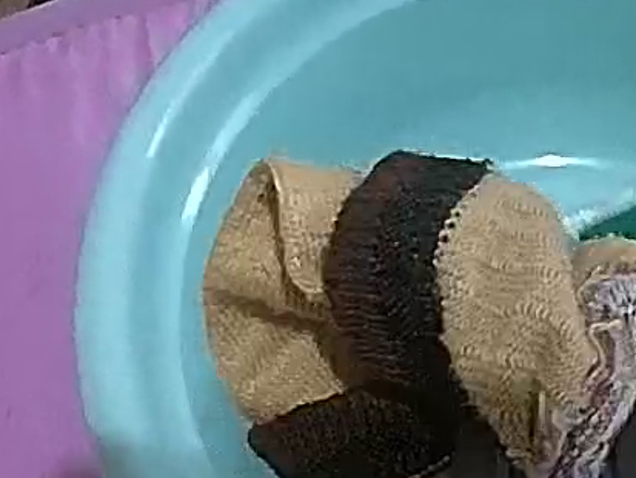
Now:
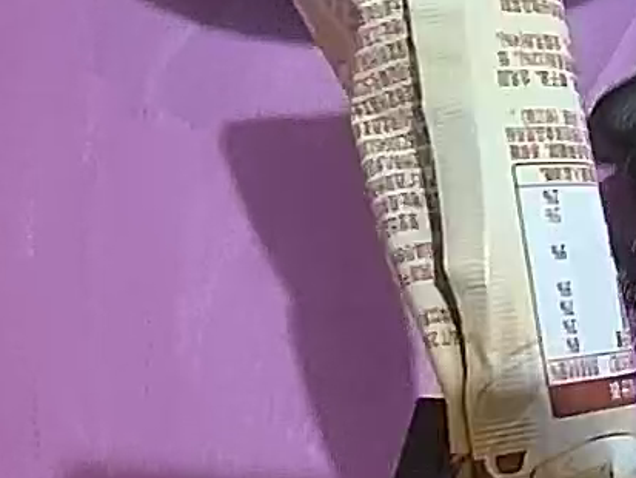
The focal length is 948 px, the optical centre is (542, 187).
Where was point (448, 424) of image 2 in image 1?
on the gripper
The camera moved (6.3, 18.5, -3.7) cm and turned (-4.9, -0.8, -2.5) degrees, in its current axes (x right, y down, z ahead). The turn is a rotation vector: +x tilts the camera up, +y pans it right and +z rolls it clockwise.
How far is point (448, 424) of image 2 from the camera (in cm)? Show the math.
Match in image 1: it moves with the camera, so can't triangulate
Depth ≈ 10.4 cm
